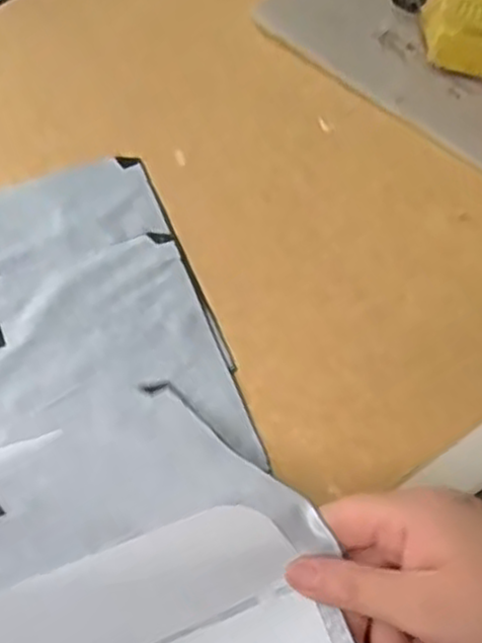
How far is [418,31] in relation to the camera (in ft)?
1.752

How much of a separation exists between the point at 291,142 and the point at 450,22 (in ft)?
0.371

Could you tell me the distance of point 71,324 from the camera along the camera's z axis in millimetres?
424

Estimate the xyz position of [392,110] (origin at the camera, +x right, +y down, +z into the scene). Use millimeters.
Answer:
(90, -127, 510)

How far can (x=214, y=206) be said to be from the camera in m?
0.472

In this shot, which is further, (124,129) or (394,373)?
(124,129)

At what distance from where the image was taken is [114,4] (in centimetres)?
54.6

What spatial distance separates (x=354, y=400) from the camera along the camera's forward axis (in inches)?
16.48

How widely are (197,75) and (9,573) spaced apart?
351 mm

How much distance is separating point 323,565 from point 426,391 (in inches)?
5.73

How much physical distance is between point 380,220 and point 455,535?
8.78 inches

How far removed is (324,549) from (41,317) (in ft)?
0.675

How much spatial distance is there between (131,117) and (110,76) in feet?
0.126

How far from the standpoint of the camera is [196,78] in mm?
516

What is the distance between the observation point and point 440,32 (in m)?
0.510

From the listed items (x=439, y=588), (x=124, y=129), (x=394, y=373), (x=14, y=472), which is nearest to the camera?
(x=439, y=588)

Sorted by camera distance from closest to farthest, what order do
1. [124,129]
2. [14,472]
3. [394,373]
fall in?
[14,472]
[394,373]
[124,129]

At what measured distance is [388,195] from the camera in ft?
1.586

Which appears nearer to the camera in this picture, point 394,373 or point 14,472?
point 14,472

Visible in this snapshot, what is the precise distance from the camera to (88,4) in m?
0.545

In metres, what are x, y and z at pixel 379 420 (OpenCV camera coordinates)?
(0.072, 0.054, 0.413)

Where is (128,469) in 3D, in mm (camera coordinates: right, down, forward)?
(-55, 73, 364)

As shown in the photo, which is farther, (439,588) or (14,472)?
(14,472)
